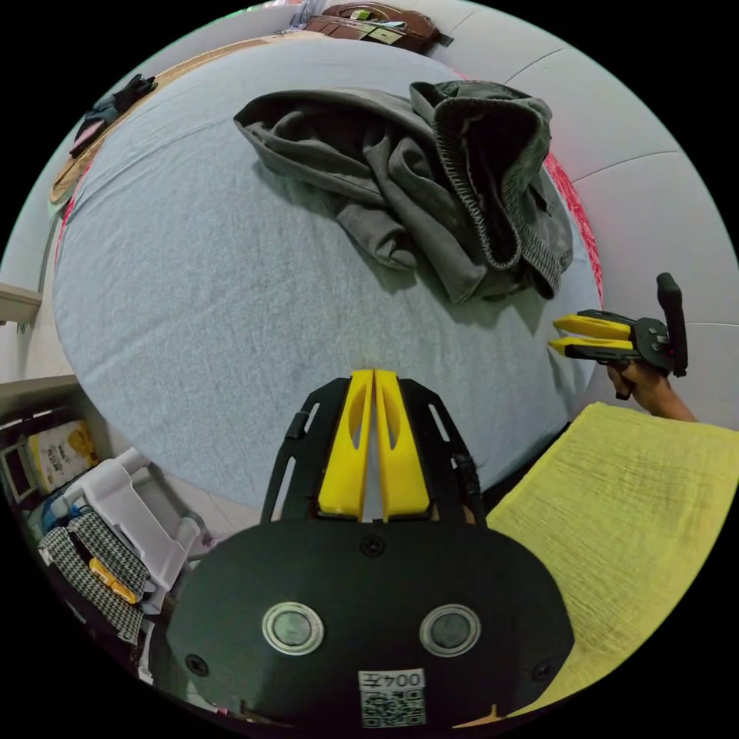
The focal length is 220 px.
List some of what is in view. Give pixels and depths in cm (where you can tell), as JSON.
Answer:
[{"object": "white rack", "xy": [131, 508]}, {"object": "pale blue sheet", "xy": [192, 292], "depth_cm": 13.4}, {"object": "gray pants", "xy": [431, 177]}]

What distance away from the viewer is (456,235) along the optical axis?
0.16m

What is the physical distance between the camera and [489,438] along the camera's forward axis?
243mm

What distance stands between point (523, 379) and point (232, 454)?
0.35 m

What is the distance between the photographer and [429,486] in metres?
0.07

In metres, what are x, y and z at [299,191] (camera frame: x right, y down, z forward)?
(-0.072, -0.177, 0.154)

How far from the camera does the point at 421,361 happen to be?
203mm

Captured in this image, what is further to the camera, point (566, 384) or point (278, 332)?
point (566, 384)

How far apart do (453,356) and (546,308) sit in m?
0.23

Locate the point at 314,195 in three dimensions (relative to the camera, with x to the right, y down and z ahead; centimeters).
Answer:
(-5.7, -17.2, 15.9)

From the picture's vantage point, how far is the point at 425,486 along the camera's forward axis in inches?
2.63

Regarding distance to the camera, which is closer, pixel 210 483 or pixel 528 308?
pixel 210 483

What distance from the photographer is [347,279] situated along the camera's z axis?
0.18 metres

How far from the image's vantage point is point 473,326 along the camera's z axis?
0.22m

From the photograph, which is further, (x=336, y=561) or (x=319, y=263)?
(x=319, y=263)

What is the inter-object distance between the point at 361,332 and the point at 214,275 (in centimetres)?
13.7

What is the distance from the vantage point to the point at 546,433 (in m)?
0.29

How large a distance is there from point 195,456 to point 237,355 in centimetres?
9.8
